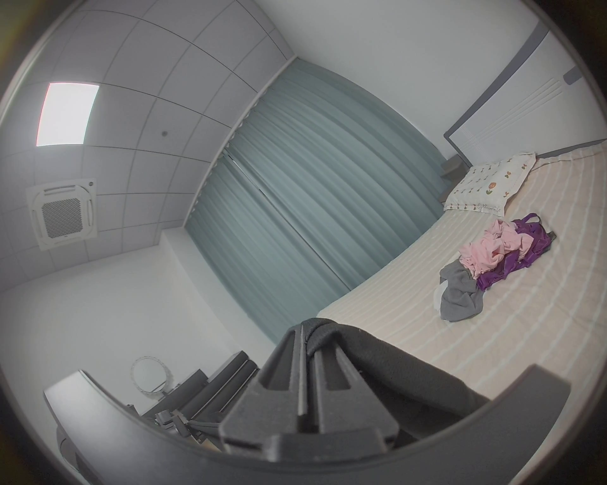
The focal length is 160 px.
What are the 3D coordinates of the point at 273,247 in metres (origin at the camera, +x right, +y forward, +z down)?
(-0.376, 2.047, 0.061)

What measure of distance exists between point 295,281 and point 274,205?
3.195 ft

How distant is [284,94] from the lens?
1.608 metres

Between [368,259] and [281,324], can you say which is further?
[281,324]

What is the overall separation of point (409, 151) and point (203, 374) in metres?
3.348

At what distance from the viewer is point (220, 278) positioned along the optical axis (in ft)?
8.298

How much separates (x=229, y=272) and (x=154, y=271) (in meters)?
1.323

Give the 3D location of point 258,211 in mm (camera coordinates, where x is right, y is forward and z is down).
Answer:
(-564, 2024, -404)

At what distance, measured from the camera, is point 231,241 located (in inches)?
90.22

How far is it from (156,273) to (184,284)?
0.530 meters

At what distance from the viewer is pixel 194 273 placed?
2303mm

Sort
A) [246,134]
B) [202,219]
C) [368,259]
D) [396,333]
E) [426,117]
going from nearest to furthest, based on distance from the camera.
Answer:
[396,333], [426,117], [368,259], [246,134], [202,219]

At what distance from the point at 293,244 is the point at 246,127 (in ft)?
5.663

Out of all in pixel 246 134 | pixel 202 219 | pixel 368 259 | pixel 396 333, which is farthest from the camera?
pixel 202 219

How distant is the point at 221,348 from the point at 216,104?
3.288 metres

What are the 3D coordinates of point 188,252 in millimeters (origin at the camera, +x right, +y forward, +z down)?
(-1955, 2439, 163)

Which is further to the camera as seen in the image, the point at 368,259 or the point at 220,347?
the point at 220,347

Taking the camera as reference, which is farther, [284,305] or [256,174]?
[284,305]

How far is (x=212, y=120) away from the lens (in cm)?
158.0

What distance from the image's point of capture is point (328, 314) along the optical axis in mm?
1372

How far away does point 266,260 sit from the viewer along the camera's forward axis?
2.120 meters

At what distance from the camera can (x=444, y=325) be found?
15.61 inches

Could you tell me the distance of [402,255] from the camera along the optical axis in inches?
46.18
